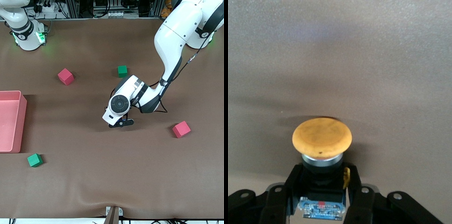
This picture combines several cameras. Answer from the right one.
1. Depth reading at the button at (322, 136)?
Approximately 11.3 cm.
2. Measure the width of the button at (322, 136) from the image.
Approximately 3.8 cm.
